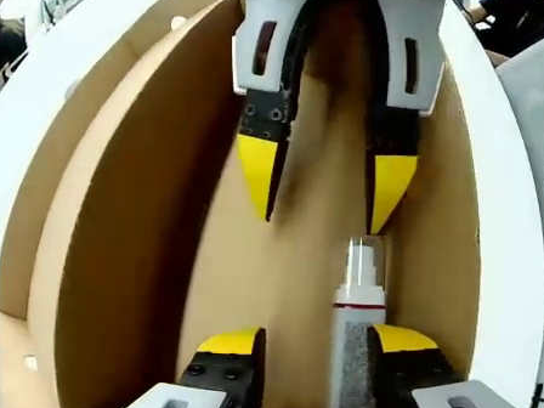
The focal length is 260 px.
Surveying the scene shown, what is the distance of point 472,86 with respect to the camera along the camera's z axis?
22.5cm

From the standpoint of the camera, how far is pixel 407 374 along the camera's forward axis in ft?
0.191

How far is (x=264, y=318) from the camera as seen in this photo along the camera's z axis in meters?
0.146

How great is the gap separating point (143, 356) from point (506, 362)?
27.9 cm

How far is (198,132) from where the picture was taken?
0.167 metres

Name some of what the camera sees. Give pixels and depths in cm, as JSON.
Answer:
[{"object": "tube", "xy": [353, 327], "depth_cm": 11.8}, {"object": "box", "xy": [129, 207], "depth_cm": 11.3}]

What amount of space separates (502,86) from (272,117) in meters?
0.371

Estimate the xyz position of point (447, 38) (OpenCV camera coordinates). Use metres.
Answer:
(0.256, -0.268, 0.267)

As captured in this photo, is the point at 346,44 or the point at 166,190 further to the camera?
the point at 346,44

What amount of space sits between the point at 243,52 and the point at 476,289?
0.139m

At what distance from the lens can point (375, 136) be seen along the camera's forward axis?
106mm

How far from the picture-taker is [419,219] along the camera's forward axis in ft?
0.419

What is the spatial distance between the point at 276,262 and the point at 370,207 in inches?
2.69

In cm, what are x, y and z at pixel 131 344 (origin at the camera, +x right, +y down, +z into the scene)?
(-8.5, 7.7, 11.6)

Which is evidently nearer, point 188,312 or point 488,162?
point 188,312

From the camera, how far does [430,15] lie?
0.240 feet

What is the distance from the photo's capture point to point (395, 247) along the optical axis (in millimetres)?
153

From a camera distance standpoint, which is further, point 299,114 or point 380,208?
point 299,114
